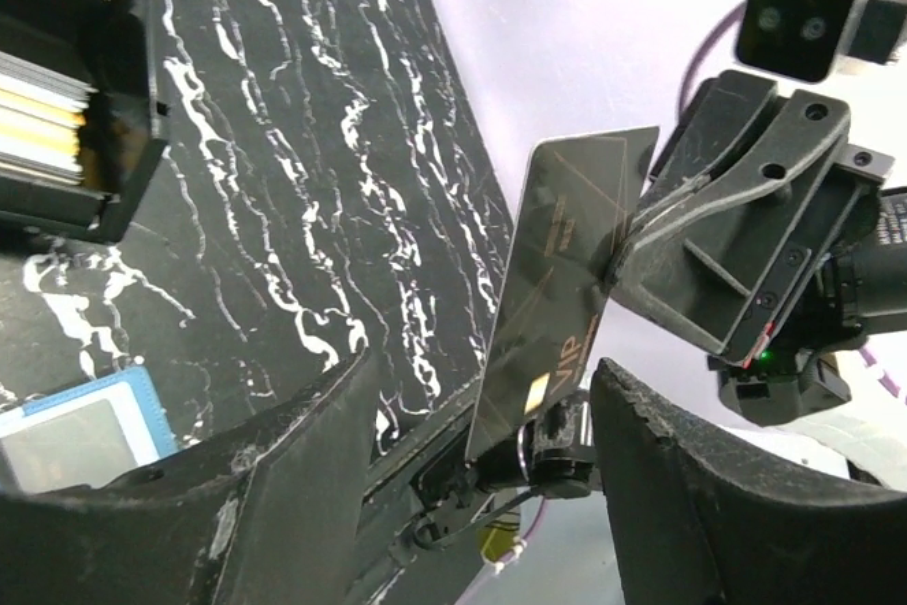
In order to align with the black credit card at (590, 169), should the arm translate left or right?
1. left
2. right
2

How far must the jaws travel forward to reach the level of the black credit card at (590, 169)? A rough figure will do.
1 in

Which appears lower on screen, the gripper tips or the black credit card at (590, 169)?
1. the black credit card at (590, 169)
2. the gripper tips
2

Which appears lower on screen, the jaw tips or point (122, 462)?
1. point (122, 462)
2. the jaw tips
1

